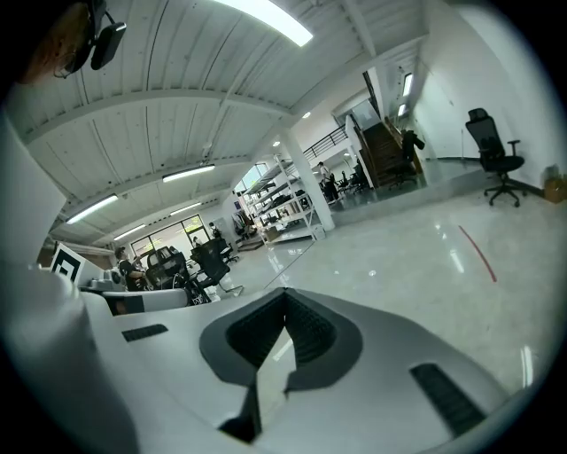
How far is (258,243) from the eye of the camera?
484.9 cm

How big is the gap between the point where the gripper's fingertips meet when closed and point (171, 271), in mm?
1659

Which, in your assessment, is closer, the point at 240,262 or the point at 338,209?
the point at 338,209

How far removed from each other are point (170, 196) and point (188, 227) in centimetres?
133.6

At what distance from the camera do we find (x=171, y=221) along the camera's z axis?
4058mm

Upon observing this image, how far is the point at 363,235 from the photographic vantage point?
6.285 ft

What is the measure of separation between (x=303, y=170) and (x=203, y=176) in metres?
2.904

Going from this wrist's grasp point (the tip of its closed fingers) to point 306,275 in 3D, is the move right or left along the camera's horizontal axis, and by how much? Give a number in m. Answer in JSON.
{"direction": "right", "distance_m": 0.289}

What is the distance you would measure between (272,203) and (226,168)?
1905mm

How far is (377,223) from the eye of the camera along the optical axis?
200.9 centimetres

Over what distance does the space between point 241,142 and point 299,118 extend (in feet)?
4.867

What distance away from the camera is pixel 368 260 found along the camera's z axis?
1324 mm

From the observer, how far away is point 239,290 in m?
2.042

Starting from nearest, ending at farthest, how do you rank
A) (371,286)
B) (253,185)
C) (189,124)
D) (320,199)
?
1. (371,286)
2. (189,124)
3. (320,199)
4. (253,185)

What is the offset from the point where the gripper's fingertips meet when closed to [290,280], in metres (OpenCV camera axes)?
(0.071, 0.705, 1.625)

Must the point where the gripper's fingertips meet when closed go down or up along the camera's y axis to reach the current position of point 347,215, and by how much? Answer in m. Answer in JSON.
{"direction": "up", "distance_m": 0.245}

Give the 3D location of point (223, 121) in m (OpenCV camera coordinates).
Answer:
(-1.128, -1.899, 1.950)

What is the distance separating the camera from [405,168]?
2118mm

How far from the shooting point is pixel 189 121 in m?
1.509

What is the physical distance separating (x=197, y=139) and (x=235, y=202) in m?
3.230

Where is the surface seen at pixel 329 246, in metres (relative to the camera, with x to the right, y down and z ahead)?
(0.733, 0.371, 2.163)

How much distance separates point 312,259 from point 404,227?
56.12 inches

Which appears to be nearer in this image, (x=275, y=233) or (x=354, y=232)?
(x=354, y=232)

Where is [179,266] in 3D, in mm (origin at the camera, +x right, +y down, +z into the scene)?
(-1178, 463, 1220)

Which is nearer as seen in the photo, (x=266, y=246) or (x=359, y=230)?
(x=359, y=230)

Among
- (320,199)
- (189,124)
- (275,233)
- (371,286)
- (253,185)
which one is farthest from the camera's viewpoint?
(275,233)

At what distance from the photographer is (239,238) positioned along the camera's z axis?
4947 mm
